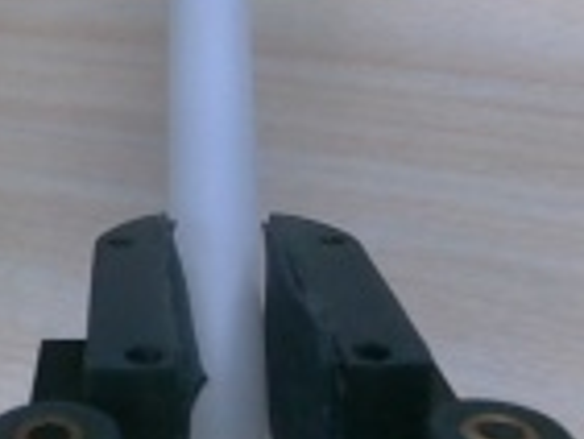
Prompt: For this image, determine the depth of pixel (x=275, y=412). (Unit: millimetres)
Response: 94

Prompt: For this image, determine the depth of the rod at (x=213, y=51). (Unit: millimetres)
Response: 124

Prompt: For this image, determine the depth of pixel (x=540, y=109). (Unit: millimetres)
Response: 161

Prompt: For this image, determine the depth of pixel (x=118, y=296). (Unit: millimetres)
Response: 87

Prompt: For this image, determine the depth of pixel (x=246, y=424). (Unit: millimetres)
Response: 94

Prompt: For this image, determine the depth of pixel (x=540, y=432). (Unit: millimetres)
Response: 74

